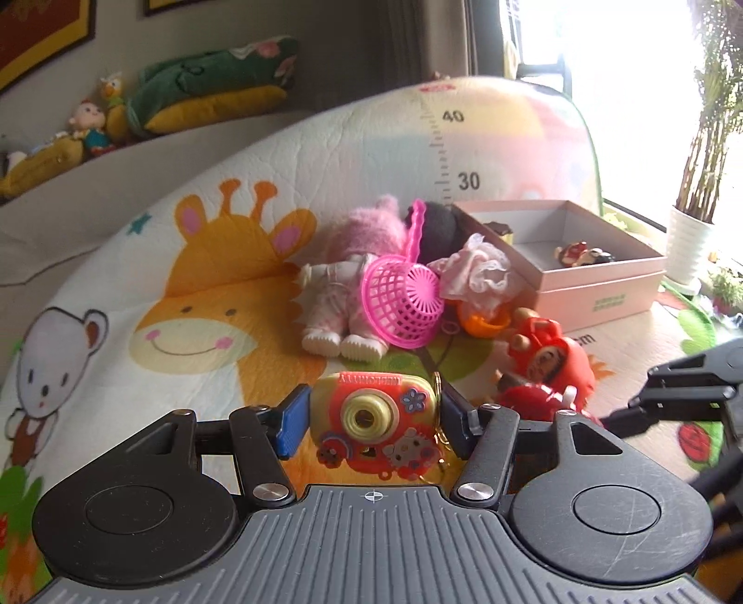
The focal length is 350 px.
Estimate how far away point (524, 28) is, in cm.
209.4
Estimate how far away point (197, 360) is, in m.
0.28
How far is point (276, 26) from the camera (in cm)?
85.6
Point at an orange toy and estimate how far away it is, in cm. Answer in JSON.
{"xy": [483, 322], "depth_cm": 27.2}
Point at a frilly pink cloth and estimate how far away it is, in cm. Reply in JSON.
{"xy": [478, 276], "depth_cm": 27.1}
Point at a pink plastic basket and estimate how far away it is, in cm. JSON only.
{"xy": [404, 302], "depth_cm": 26.4}
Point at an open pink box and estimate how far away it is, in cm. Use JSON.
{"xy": [599, 283], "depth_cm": 26.8}
